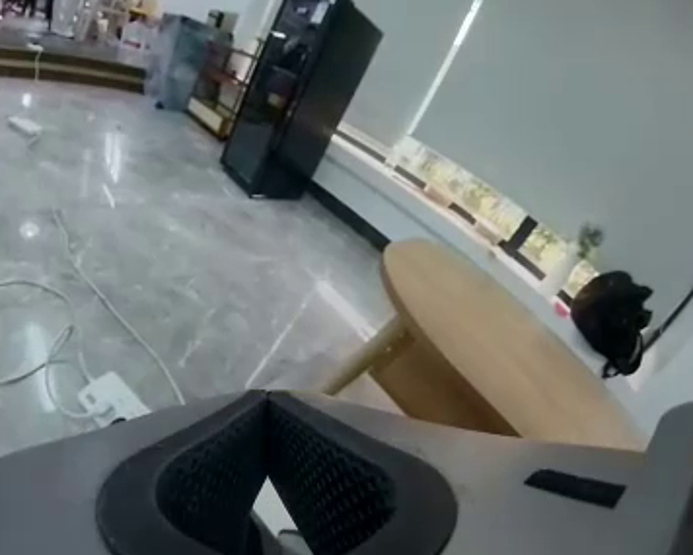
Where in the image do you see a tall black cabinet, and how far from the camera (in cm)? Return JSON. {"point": [300, 92], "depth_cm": 115.2}
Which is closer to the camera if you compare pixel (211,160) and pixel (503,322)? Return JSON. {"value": "pixel (503,322)"}
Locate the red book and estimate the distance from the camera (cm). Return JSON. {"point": null, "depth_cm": null}
